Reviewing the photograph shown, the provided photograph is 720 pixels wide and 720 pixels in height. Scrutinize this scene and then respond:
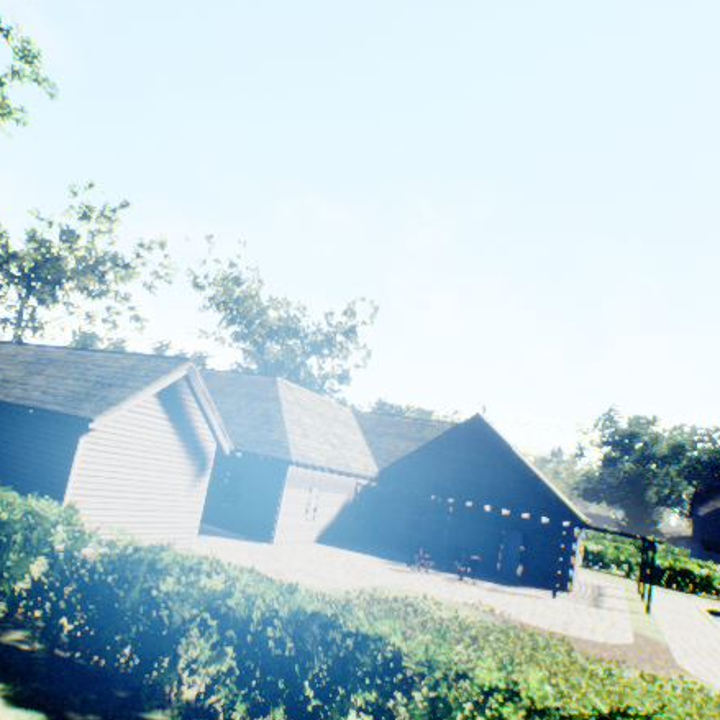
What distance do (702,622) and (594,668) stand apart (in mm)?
16405

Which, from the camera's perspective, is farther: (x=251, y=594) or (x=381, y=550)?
(x=381, y=550)

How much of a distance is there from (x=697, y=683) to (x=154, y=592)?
47.3ft

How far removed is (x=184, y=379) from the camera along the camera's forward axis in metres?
15.5

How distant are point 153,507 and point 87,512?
89.2 inches

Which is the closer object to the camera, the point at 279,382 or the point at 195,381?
the point at 195,381

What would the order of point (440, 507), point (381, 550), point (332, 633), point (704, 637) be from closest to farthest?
1. point (332, 633)
2. point (704, 637)
3. point (381, 550)
4. point (440, 507)

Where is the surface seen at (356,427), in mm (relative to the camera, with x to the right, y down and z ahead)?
(-398, 4595, 34771)

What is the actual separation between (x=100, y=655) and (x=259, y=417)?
1841 centimetres

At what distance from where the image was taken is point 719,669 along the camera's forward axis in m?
15.9

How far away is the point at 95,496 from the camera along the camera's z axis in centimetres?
1284

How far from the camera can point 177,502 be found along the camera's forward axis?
51.0 ft

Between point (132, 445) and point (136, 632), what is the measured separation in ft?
27.8

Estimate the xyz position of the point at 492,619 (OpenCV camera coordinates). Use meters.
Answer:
(3.90, 7.85, 15.91)

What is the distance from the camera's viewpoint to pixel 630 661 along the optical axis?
1448 cm

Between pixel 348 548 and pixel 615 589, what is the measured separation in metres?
16.8

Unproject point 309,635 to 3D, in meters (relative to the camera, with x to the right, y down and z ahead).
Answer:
(-0.58, 3.05, 5.58)

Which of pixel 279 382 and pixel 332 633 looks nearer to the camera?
pixel 332 633

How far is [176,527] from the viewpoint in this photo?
612 inches

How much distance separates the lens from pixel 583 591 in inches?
1059

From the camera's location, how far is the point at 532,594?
22.3 meters

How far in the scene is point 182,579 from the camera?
255 inches

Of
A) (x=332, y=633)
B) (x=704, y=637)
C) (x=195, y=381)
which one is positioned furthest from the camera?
(x=704, y=637)
